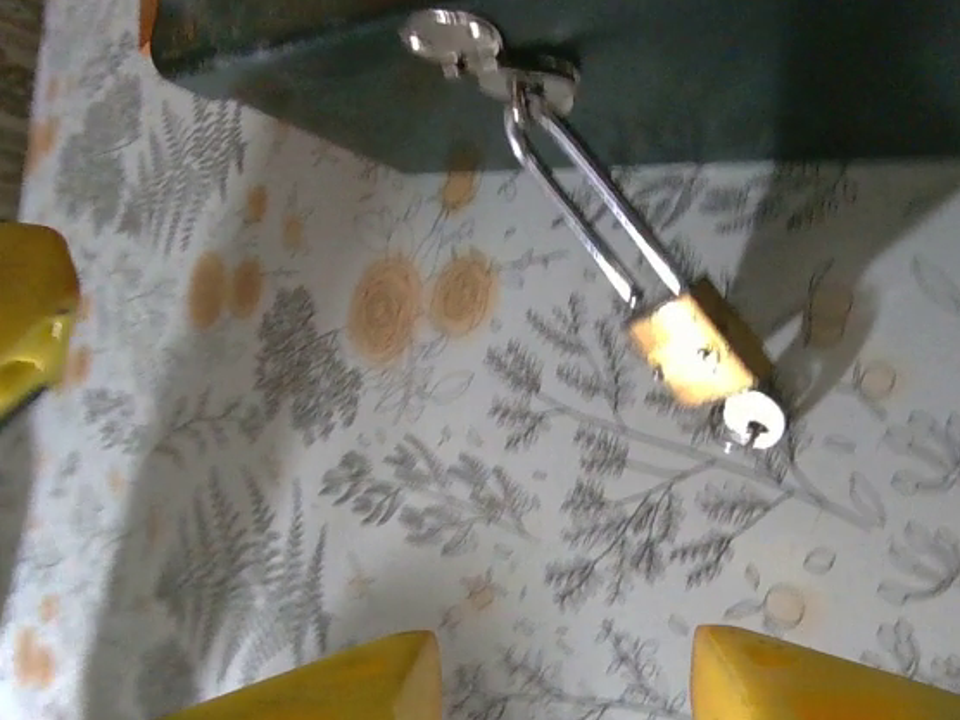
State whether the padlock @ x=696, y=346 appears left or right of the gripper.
right

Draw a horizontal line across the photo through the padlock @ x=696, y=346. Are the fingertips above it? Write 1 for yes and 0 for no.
0

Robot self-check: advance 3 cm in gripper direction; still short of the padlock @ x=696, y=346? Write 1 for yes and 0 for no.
1

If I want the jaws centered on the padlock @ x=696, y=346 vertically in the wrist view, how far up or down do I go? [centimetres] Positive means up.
+2.2

